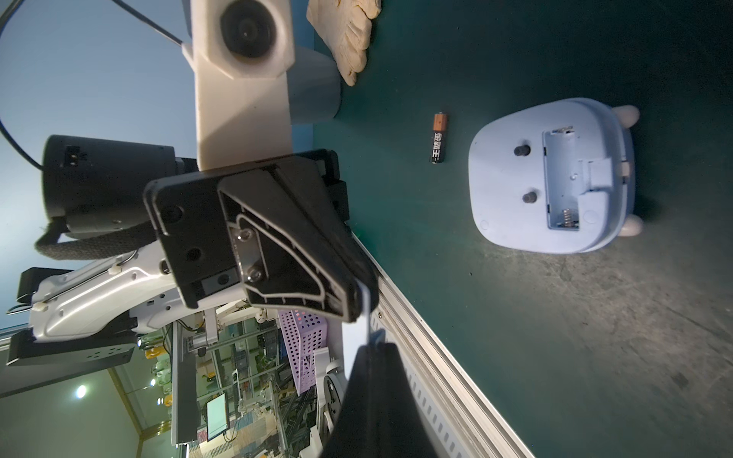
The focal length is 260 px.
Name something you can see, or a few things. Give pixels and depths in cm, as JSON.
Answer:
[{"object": "face-down alarm", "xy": [551, 174], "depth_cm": 15.7}, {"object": "pale cover", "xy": [365, 301], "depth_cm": 8.7}]

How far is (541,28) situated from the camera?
0.185 m

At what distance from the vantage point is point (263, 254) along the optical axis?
112 mm

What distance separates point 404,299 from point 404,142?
20.4cm

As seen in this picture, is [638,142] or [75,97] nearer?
[638,142]

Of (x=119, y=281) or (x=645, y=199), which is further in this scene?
(x=119, y=281)

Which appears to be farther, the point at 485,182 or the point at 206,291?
the point at 485,182

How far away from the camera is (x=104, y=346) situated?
0.288m

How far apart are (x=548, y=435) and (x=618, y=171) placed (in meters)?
0.210

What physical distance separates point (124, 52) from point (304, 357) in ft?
2.504

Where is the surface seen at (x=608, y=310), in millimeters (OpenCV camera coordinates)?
(161, 60, 171)

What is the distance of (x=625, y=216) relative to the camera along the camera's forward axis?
5.66 inches

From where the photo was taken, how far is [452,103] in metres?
0.259

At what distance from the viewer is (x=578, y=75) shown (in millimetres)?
169

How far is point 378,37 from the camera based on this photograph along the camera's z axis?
1.161 ft

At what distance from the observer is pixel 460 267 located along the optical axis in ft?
0.906

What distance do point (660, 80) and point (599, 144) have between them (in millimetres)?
48

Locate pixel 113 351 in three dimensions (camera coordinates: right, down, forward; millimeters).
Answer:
(-298, 150, 301)
